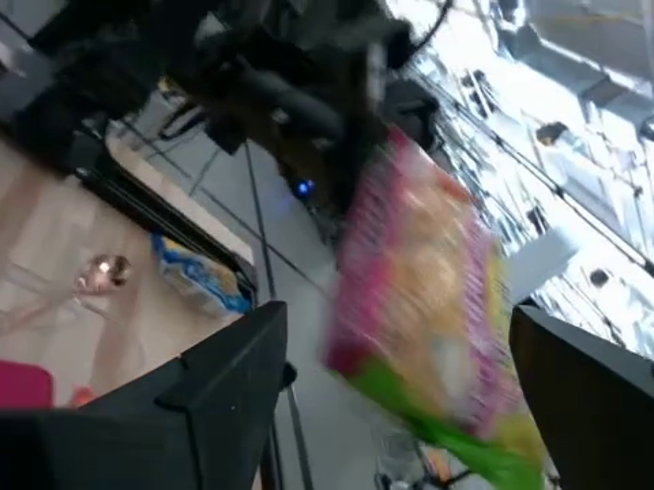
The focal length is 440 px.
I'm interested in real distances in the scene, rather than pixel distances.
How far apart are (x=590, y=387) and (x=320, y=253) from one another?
15.255 feet

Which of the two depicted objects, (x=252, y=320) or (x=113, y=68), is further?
(x=113, y=68)

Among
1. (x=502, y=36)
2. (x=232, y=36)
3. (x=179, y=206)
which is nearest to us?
(x=232, y=36)

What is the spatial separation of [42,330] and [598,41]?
416.0cm

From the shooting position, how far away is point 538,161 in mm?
4443

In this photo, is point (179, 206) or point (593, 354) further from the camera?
point (179, 206)

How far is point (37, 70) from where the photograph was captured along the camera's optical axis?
0.601 meters

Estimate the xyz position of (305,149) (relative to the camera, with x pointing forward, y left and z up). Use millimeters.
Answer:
(288, 13, 62)

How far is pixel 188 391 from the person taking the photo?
65 millimetres

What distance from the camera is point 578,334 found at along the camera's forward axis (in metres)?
0.082

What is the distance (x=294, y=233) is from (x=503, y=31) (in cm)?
279.5

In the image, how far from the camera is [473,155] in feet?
15.929

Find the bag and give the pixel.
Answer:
(428, 300)

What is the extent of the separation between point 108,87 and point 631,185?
168.87 inches

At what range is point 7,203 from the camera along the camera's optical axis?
1.542ft

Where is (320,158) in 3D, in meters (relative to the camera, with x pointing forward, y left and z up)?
(0.279, 0.003, 0.054)

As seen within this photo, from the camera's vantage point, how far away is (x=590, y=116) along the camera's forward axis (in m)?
3.669

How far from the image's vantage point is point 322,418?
269.2 centimetres
